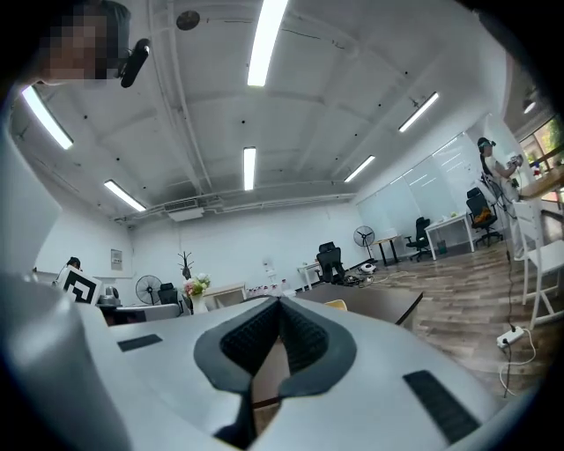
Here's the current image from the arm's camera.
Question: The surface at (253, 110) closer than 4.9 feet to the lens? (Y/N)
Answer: N

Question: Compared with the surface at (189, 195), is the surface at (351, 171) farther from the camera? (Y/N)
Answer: Y

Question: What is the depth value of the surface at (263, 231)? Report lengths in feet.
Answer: About 12.7 feet.

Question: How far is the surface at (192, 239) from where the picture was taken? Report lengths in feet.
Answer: Roughly 11.0 feet from the viewpoint.

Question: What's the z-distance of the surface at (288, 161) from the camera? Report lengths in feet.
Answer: The camera is 11.6 feet from the surface at (288, 161).

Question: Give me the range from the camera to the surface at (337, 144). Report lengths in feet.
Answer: Somewhere near 10.6 feet.

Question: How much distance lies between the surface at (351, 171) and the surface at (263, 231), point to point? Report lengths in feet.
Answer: Straight line: 12.5 feet.

